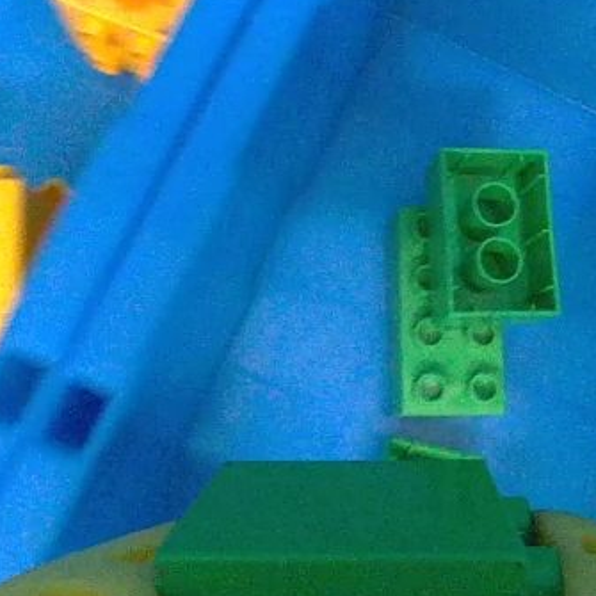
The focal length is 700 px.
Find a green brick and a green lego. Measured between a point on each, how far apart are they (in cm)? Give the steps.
Green brick: at (328, 587), depth: about 7.3 cm
Green lego: at (490, 210), depth: about 20.4 cm
Offset across the image: about 7.0 cm
Depth offset = 20.4 - 7.3 = 13.1 cm
Total distance = sqrt(offset across the image^2 + depth offset^2) = sqrt(7.0^2 + 13.1^2) = 14.9 cm
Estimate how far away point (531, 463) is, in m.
0.225
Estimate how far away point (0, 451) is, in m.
0.104
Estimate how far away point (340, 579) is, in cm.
7.3
